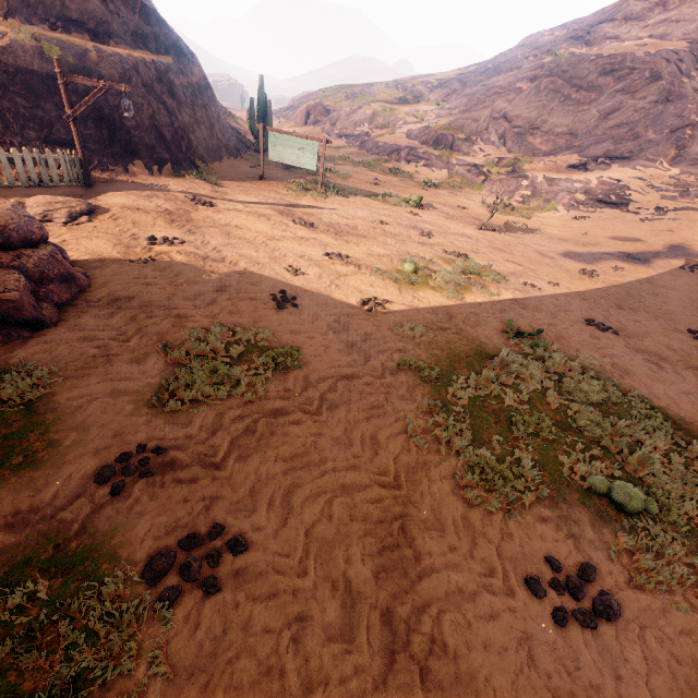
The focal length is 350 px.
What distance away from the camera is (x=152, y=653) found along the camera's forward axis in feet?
7.95

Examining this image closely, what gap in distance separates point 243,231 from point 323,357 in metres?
6.18

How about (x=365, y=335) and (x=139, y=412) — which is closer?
(x=139, y=412)

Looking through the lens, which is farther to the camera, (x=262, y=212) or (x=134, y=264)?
(x=262, y=212)

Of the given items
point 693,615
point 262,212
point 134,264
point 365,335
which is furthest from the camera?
point 262,212

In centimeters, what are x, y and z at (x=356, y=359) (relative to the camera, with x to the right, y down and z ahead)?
(12, 18, 593)

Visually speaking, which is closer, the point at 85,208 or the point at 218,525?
the point at 218,525

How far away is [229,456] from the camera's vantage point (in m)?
3.96

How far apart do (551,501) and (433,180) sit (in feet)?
83.1

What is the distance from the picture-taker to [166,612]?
264 centimetres

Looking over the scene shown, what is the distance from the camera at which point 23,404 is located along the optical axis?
13.3 feet

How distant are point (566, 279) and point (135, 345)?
40.1ft

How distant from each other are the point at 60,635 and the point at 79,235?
8435mm

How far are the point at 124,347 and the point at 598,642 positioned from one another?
6469 millimetres

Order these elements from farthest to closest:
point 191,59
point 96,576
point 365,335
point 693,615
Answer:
1. point 191,59
2. point 365,335
3. point 693,615
4. point 96,576

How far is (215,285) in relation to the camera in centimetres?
716

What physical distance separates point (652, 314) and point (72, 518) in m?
13.3

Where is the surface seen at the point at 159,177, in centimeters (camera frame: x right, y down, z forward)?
(-701, -636, 1293)

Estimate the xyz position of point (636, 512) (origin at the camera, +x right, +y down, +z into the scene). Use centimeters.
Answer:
(350, 198, 425)

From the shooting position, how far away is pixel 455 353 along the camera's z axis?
6.58m

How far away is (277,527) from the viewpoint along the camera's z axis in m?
3.39

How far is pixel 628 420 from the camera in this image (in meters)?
5.85

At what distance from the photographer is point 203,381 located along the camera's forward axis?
471cm
